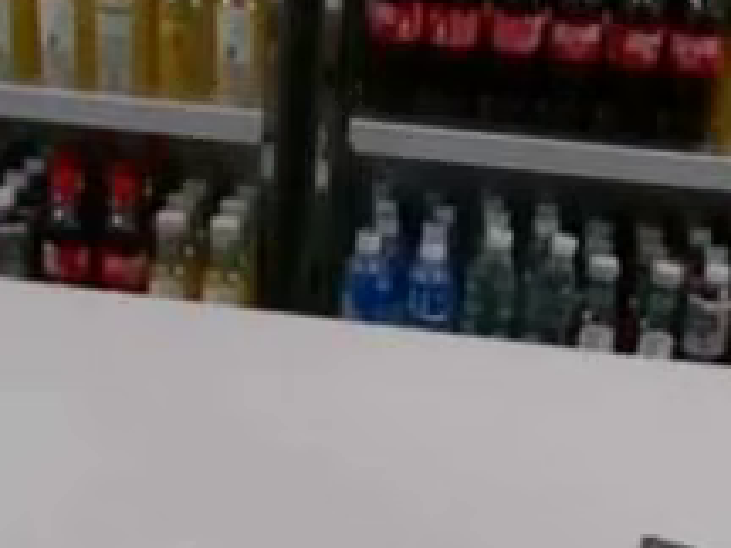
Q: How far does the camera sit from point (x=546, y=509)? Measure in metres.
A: 0.516
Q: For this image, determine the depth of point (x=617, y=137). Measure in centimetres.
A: 137.3
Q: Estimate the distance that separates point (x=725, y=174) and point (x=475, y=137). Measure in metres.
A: 0.305
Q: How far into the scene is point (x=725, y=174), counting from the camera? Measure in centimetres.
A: 134.6
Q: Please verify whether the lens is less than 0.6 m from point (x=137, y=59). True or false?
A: false
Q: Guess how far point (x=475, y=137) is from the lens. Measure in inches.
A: 53.3
